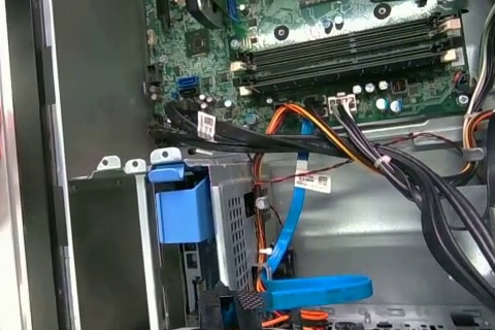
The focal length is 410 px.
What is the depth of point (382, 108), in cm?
29.4
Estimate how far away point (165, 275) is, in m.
0.213
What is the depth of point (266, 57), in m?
0.326
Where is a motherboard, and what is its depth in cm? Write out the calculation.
Pixel: (320, 3)
Opposite edges: (146, 15), (459, 15)
Size in pixels = 459 - 146 = 313 px
Physical size: about 24.7 cm
Depth = focal length * physical size / size in pixels = 410 * 24.7 / 313 = 32.4 cm
